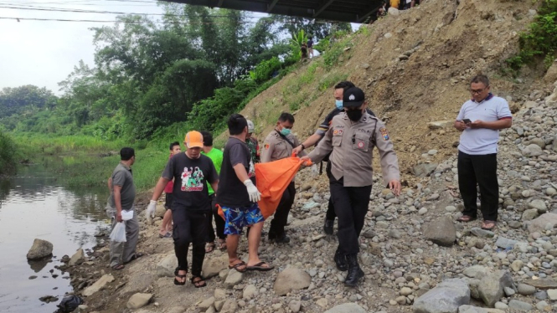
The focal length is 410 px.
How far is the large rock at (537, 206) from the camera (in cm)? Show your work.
Opposite edges: (530, 201), (546, 210)
Physical size ≈ 21.6 cm
Size in the image = sqrt((546 - 530)^2 + (210 - 201)^2) = 18 px
Distance = focal length * physical size / size in the image = 410 * 21.6 / 18 = 492.0 cm
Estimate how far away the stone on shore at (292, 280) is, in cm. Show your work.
Opposite edges: (275, 280), (311, 280)
Physical size ≈ 35.6 cm
Size in the image = 311 - 275 = 36 px
Distance = focal length * physical size / size in the image = 410 * 35.6 / 36 = 405.4 cm
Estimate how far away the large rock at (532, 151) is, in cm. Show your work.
Opposite edges: (521, 150), (542, 150)
Physical size ≈ 29.4 cm
Size in the image = 542 - 521 = 21 px
Distance = focal length * physical size / size in the image = 410 * 29.4 / 21 = 574.0 cm
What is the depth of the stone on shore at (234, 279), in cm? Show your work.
Opposite edges: (236, 270), (227, 287)
Physical size ≈ 20.6 cm
Size in the image = sqrt((236 - 227)^2 + (287 - 270)^2) = 19 px
Distance = focal length * physical size / size in the image = 410 * 20.6 / 19 = 444.5 cm
